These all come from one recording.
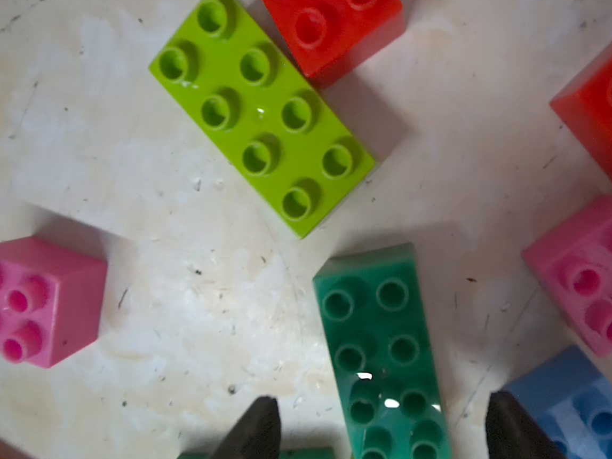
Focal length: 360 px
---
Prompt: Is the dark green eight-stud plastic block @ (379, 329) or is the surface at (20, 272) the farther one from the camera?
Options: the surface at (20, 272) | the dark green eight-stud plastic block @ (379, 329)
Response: the surface at (20, 272)

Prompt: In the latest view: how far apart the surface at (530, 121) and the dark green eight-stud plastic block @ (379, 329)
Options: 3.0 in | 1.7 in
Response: 3.0 in

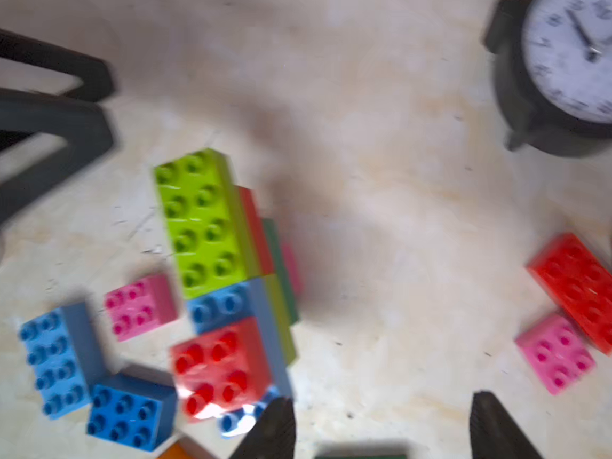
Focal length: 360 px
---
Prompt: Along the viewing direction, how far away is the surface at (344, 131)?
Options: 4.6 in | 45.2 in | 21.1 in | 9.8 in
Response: 9.8 in

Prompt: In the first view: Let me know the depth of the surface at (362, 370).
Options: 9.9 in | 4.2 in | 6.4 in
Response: 4.2 in

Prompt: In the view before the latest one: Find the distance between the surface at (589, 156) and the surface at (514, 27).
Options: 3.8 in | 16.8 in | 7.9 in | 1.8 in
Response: 1.8 in

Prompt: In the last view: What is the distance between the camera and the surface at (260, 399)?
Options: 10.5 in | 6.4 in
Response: 6.4 in

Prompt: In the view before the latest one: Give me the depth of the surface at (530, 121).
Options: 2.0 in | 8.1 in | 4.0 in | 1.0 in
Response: 4.0 in

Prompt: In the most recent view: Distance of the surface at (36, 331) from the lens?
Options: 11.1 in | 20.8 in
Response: 11.1 in

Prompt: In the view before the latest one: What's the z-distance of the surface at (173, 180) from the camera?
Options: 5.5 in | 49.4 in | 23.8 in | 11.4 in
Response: 5.5 in

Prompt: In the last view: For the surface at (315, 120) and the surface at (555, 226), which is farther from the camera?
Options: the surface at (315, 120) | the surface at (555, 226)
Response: the surface at (315, 120)

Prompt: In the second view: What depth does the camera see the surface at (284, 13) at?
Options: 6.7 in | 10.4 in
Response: 10.4 in

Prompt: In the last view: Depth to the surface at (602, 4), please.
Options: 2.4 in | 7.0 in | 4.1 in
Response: 7.0 in

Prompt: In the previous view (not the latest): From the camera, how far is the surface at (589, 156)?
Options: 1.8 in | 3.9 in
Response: 3.9 in

